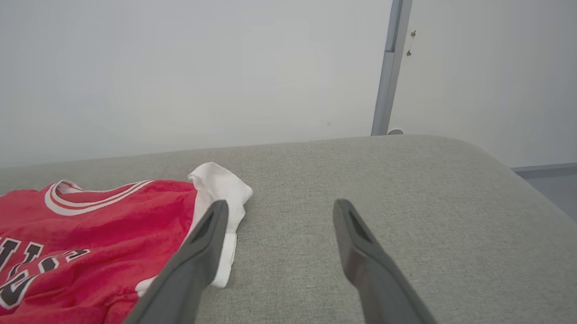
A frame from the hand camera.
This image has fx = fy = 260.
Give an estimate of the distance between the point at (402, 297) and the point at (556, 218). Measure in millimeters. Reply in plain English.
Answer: About 328 mm, straight-line.
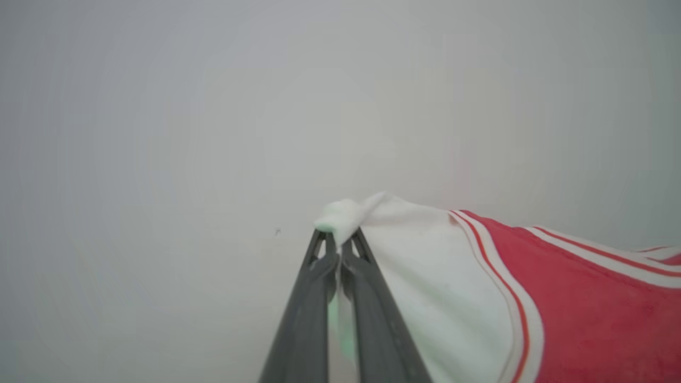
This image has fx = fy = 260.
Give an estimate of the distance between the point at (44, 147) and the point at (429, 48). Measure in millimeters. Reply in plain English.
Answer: About 443 mm, straight-line.
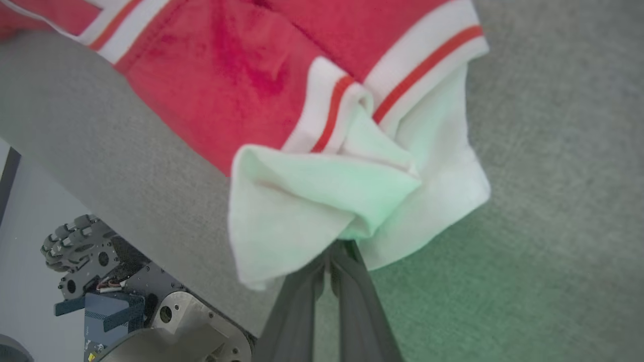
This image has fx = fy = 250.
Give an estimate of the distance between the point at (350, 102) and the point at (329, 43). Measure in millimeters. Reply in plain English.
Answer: About 26 mm, straight-line.
